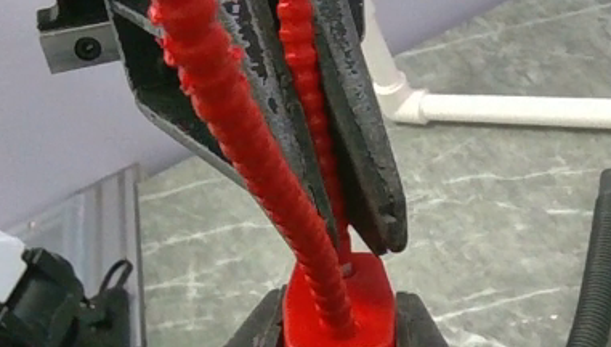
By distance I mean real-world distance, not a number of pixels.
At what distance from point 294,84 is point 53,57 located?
8.2cm

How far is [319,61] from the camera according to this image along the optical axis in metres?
0.116

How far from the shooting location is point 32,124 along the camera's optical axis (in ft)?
2.621

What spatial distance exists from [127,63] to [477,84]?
584mm

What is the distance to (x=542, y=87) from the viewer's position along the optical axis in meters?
0.660

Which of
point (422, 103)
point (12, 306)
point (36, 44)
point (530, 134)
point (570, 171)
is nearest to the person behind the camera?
point (12, 306)

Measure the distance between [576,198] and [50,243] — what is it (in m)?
0.569

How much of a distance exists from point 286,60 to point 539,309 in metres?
0.431

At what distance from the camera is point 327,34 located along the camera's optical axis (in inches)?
4.62

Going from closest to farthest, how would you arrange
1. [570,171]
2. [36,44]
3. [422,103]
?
[570,171] → [422,103] → [36,44]

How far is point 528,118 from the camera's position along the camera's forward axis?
2.027 ft

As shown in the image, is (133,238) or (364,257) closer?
(364,257)

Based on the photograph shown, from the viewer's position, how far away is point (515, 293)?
510mm

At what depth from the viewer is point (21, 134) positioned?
0.803 m

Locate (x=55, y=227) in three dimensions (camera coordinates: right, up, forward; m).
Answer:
(-0.284, -0.063, 0.827)

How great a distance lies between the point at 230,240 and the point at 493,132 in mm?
274

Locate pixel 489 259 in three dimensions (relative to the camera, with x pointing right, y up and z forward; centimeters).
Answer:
(14.8, -6.9, 54.2)

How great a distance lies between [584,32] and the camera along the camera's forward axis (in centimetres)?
69.3

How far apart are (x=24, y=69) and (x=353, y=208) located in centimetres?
71.7

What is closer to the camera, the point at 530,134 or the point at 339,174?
the point at 339,174

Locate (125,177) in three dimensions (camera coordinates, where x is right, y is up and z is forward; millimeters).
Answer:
(-207, -6, 841)

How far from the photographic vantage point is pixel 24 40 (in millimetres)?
742

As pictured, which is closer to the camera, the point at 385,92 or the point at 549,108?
the point at 549,108
